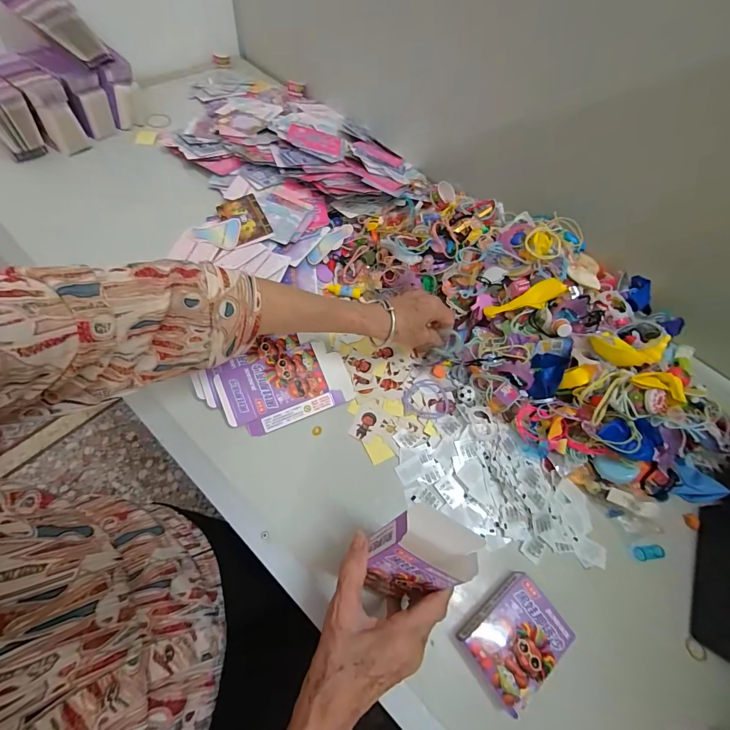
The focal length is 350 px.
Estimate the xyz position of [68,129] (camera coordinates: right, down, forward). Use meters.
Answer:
(-0.469, -0.373, 0.552)

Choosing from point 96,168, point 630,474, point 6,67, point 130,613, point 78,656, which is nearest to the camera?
point 78,656

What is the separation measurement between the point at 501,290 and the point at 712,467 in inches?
13.70

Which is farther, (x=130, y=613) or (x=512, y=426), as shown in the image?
(x=512, y=426)

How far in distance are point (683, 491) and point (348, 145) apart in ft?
2.292

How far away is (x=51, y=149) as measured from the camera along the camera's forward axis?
57.4 centimetres

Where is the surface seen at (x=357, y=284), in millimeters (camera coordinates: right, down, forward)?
(-11, -120, 521)

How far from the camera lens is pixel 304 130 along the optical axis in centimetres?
60.5

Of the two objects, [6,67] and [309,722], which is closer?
[309,722]

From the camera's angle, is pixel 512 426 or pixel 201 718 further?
pixel 512 426

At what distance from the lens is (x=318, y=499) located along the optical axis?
0.384 metres

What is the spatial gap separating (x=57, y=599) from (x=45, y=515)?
5.8cm

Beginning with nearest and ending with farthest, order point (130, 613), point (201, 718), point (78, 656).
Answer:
point (78, 656)
point (130, 613)
point (201, 718)

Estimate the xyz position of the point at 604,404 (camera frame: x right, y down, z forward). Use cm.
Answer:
(27.2, 4.5, 39.7)

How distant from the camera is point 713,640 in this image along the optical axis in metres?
0.350

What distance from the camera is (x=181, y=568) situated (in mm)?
361

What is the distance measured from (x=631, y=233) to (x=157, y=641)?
890 millimetres

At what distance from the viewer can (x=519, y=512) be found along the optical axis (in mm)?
388

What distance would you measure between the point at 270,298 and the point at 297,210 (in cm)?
28.5

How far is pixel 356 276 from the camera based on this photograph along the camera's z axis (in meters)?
0.521

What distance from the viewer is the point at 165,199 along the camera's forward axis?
2.356ft

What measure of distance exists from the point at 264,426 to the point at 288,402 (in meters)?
0.039

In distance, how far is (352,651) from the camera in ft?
0.827
